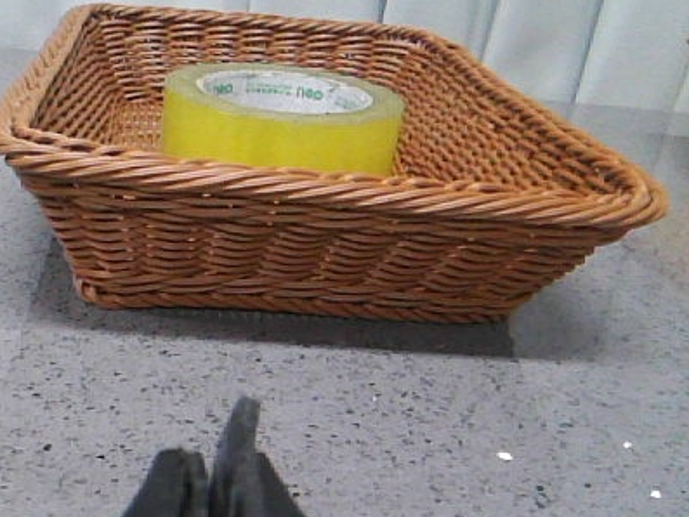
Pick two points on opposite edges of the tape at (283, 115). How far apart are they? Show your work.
Physical size ≈ 10.4 cm
Edge pixels: (164, 107), (399, 127)
Size in pixels = √((399 − 164)² + (127 − 107)²) = 236 px
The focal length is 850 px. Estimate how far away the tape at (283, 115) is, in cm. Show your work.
Depth = focal length × physical size / size in pixels = 850 × 10.4 / 236 = 37.5 cm
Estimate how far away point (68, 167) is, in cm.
26.3
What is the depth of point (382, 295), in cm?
32.1
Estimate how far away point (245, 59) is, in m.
0.565
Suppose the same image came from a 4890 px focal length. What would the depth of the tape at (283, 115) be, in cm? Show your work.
Depth = focal length × physical size / size in pixels = 4890 × 10.4 / 236 = 215.5 cm
